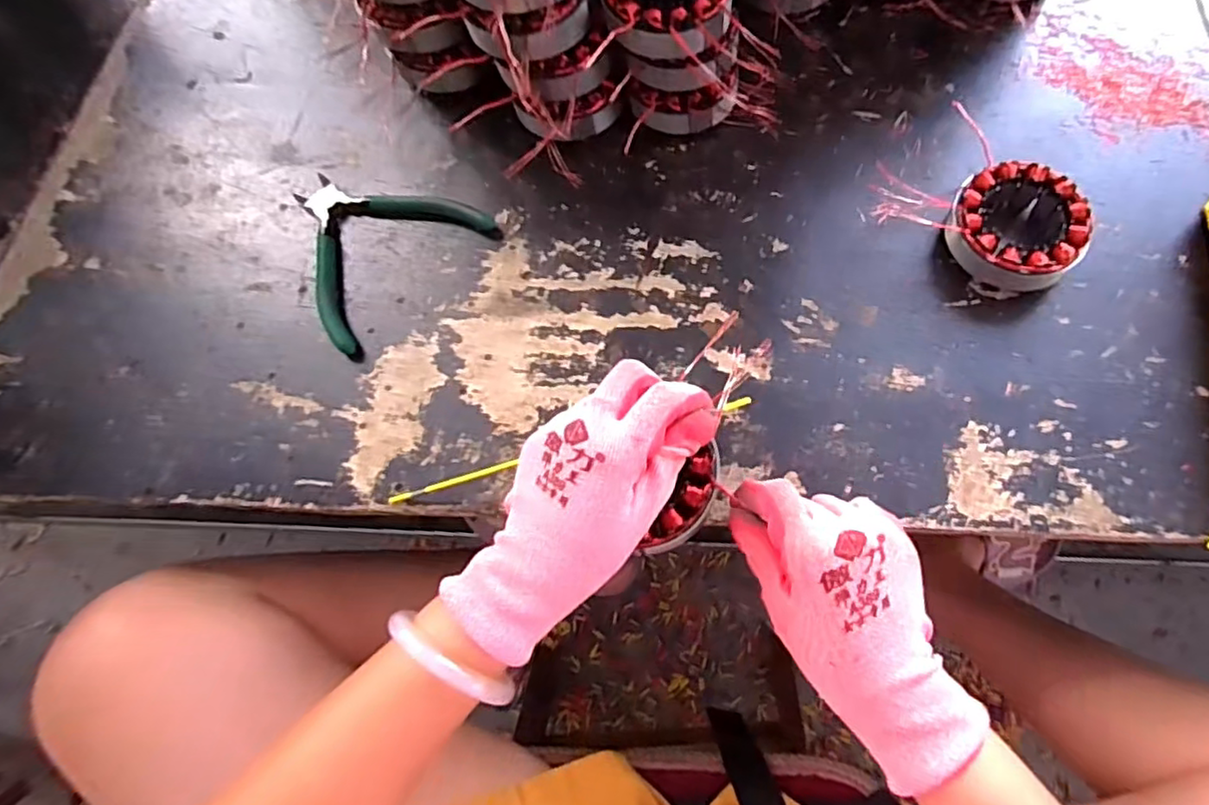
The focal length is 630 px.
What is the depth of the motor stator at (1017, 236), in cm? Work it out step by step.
Edge pixels: (942, 228), (1093, 228)
Real span parallel to the image plane ≈ 10.5 cm
Span in pixels = 1093 − 942 = 151 px
Depth = focal length × real span ÷ span in pixels = 630 × 10.5 ÷ 151 = 43.8 cm
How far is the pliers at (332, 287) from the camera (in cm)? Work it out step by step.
Edge pixels: (335, 349), (489, 215)
Real span parallel to the image plane ≈ 15.0 cm
Span in pixels = √((489 − 335)² + (349 − 215)²) = 204 px
Depth = focal length × real span ÷ span in pixels = 630 × 15.0 ÷ 204 = 46.3 cm
